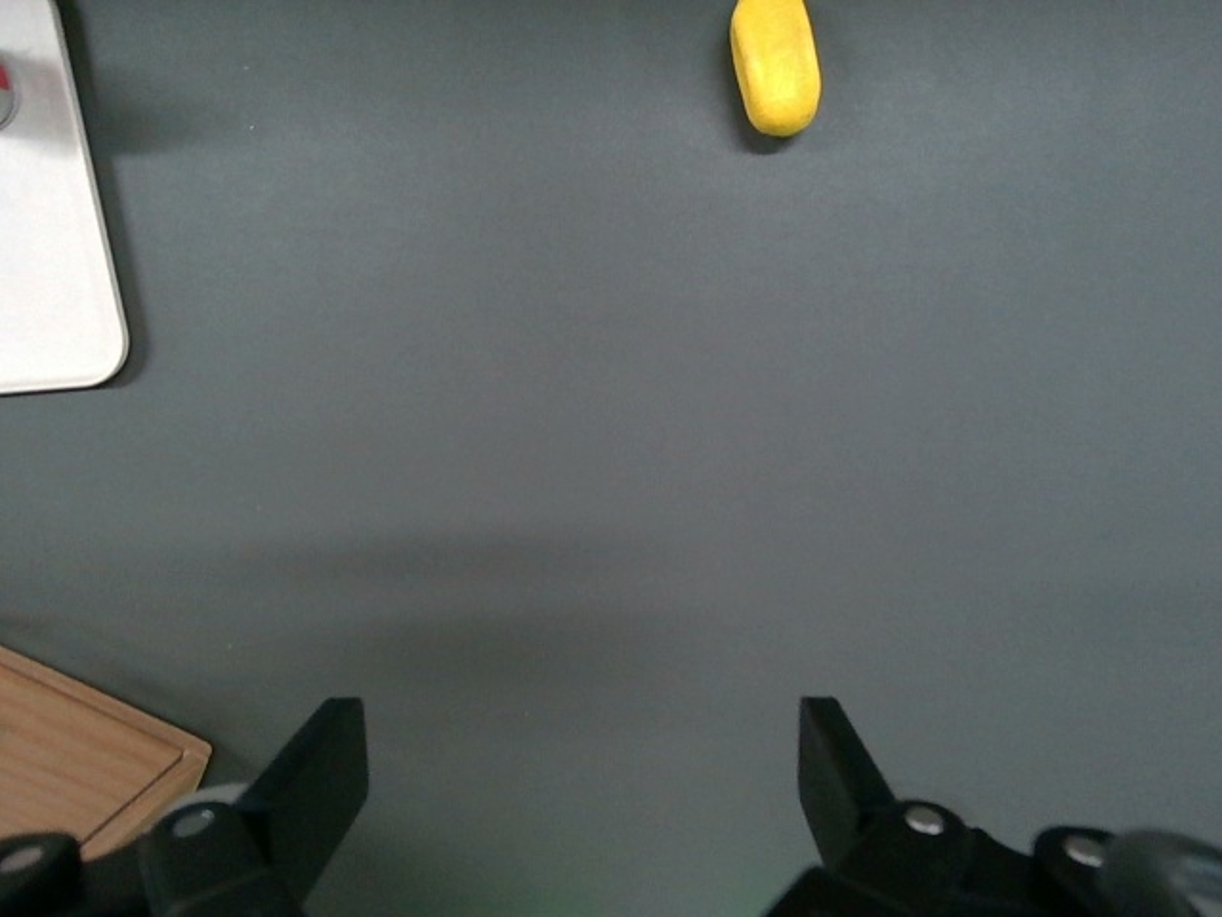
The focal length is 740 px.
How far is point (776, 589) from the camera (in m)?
0.521
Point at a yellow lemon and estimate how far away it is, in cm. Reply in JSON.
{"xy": [770, 29], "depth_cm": 40.2}
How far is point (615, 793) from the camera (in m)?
0.557
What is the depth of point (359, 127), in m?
0.470
